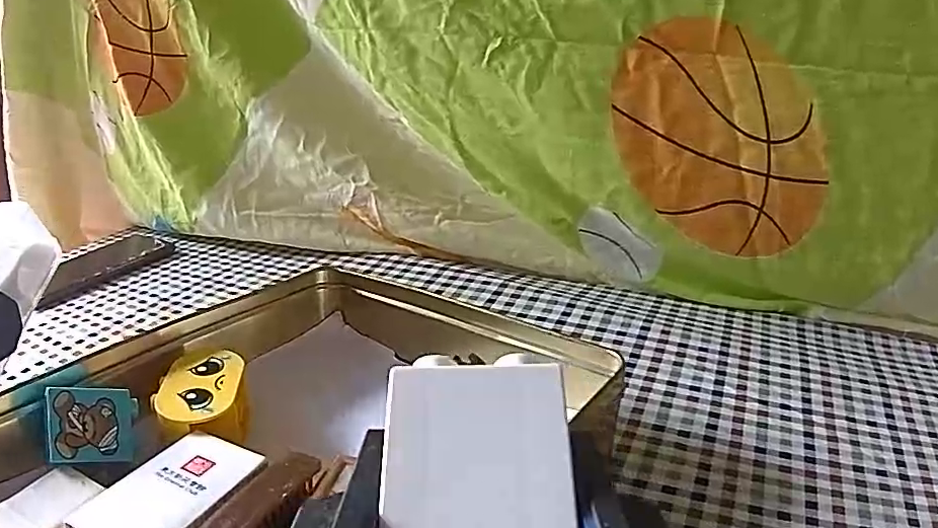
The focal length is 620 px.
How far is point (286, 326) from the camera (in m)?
0.35
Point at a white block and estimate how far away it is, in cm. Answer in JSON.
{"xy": [475, 477], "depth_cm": 9.7}
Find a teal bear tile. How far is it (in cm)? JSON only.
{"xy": [88, 424], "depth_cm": 22.1}
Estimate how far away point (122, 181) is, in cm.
56.9
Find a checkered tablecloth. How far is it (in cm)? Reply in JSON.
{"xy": [924, 503], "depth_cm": 23.3}
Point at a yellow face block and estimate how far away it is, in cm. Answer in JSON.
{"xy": [205, 393], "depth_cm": 25.6}
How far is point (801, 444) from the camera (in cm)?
28.7
